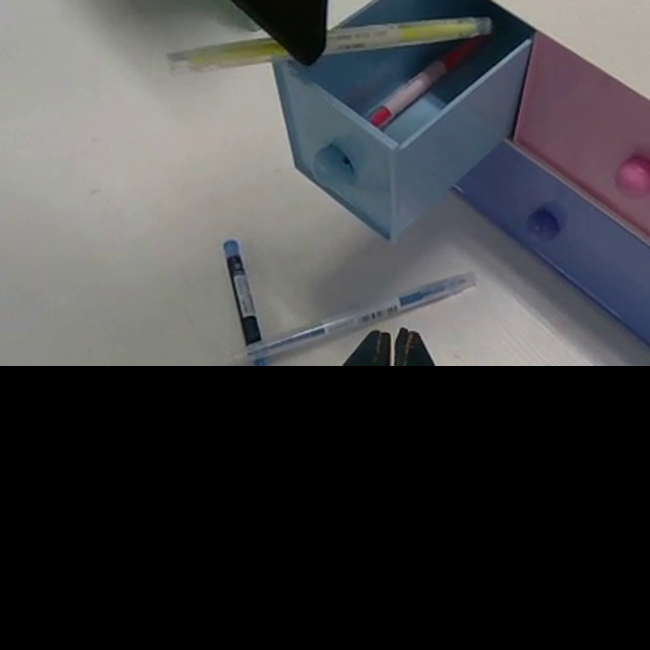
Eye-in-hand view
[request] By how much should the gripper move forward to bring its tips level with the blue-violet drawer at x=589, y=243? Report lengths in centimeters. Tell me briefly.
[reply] Approximately 17.2 cm.
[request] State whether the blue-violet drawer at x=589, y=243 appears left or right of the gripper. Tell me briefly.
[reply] From what I can see, right.
